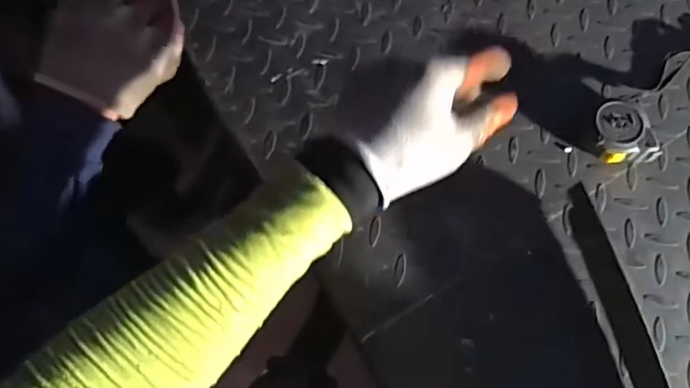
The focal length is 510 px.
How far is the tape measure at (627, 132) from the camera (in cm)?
51.6
